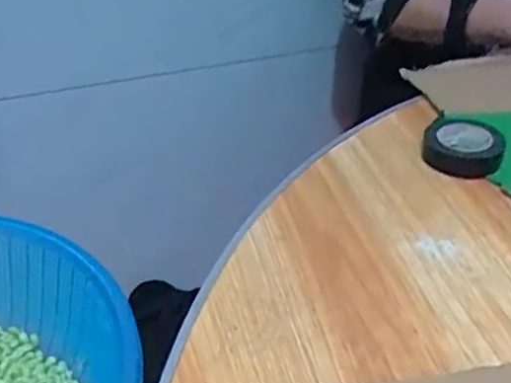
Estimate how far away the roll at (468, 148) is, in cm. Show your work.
Edges: (421, 148), (505, 148)
Physical size ≈ 7.1 cm
Size in pixels = 505 - 421 = 84 px
Focal length ≈ 670 px
Distance = focal length × physical size / size in pixels = 670 × 7.1 / 84 = 56.6 cm
